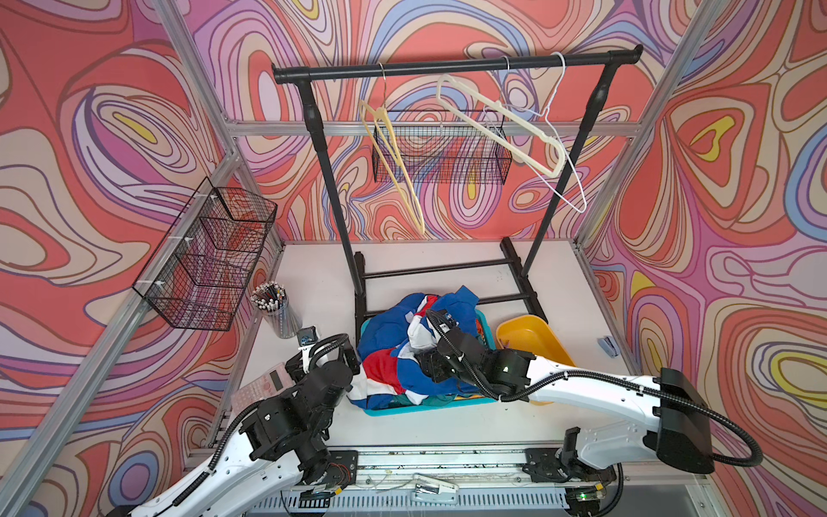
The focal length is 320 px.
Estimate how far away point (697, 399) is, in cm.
45.0
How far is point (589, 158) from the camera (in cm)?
100.1
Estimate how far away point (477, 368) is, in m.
0.559
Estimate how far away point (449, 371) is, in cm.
64.7
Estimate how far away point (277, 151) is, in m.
0.974
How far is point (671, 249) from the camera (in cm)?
81.6
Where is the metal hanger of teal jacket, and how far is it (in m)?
(510, 148), 0.646 m
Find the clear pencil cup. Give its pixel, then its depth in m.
(271, 299), 0.835 m
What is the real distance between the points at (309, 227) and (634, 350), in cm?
117.8
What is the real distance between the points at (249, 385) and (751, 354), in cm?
116.0
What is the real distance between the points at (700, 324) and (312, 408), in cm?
86.5
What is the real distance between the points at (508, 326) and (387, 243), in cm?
57.9
